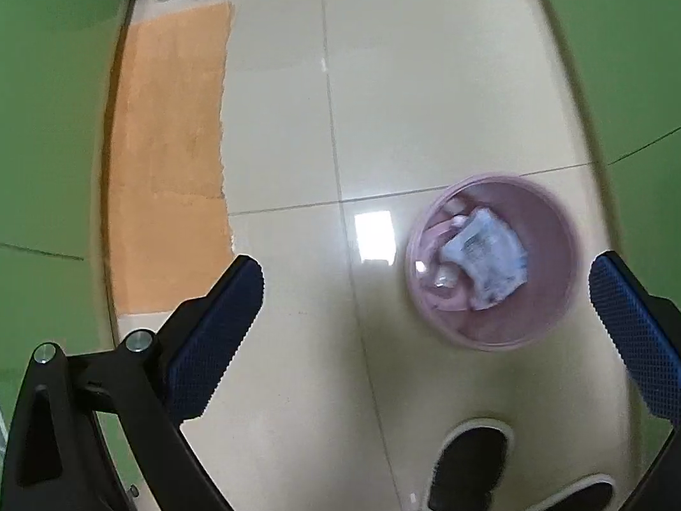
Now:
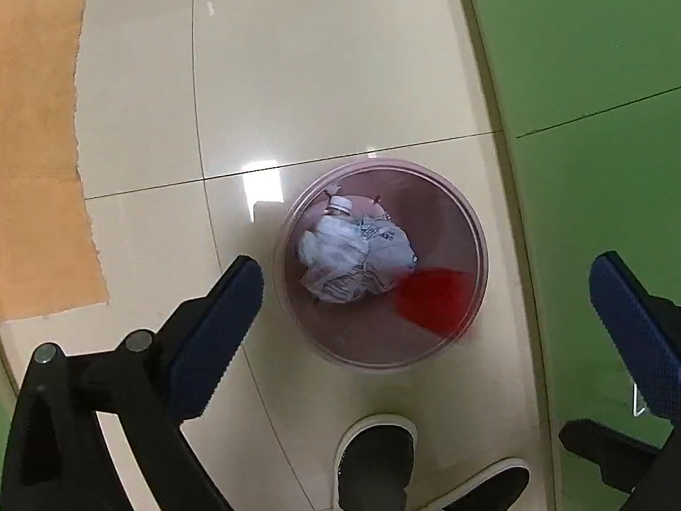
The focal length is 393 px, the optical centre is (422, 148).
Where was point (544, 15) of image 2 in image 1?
[624, 53]
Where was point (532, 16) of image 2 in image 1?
[615, 56]
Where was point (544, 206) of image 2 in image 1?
[636, 222]
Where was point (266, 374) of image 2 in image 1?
[382, 373]
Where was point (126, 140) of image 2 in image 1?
[270, 167]
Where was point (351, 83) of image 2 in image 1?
[468, 122]
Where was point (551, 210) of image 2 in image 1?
[641, 225]
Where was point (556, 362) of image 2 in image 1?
hidden
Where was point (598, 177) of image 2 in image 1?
[677, 188]
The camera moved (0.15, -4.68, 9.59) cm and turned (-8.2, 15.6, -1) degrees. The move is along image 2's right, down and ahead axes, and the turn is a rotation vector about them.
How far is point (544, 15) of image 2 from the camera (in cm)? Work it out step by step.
In image 1: (624, 53)
Lens distortion: too large to triangulate
Estimated depth ~ 48.7 cm
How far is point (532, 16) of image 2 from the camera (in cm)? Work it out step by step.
In image 1: (615, 56)
Lens distortion: too large to triangulate
Estimated depth ~ 50.9 cm
